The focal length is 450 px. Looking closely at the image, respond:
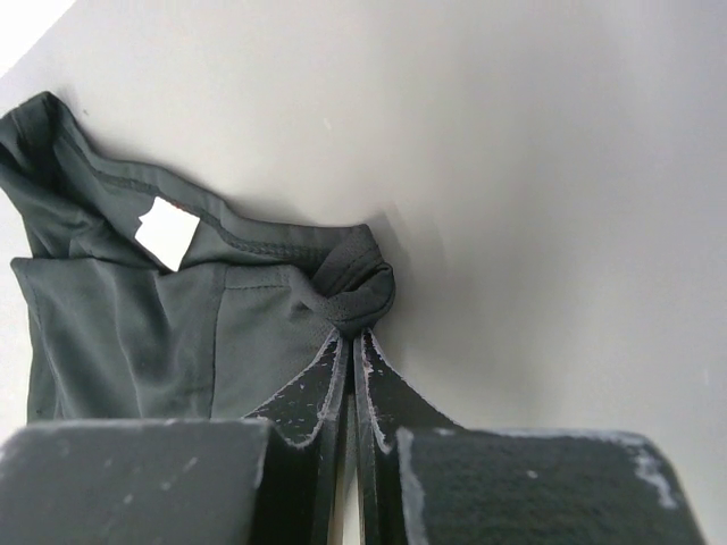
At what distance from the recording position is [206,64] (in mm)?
182

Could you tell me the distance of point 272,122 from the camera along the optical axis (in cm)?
17.0

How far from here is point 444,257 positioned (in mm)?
143

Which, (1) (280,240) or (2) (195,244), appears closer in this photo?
(1) (280,240)

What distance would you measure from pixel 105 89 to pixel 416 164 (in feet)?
0.554

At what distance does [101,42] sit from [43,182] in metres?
0.077

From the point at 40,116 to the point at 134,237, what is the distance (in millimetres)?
84

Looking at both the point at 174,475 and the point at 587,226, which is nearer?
the point at 174,475

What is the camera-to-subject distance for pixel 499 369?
139mm

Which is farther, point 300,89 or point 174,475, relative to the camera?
point 300,89

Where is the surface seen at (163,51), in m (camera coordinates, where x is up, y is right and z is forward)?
(0.099, -0.088, 0.193)

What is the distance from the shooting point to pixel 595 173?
0.120 m

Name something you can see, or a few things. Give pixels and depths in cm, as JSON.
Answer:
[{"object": "white label", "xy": [167, 233], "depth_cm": 19.8}]

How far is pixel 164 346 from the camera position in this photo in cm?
20.1

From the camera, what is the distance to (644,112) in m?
0.114

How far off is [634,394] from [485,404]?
4.2 cm

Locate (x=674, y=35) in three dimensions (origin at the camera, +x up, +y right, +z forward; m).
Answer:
(0.060, 0.077, 0.109)

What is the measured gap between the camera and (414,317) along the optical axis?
0.494 ft
